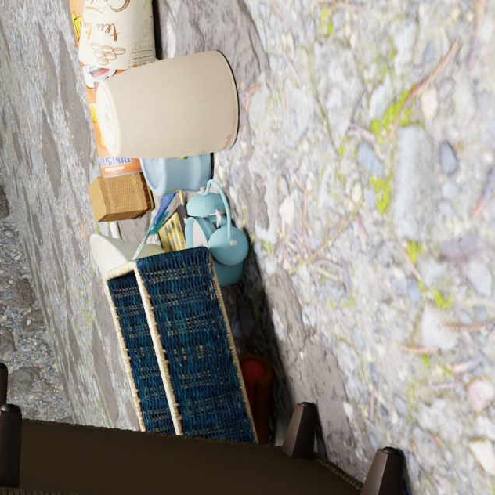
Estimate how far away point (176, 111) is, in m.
0.580
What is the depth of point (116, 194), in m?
0.919
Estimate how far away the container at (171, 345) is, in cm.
66.3
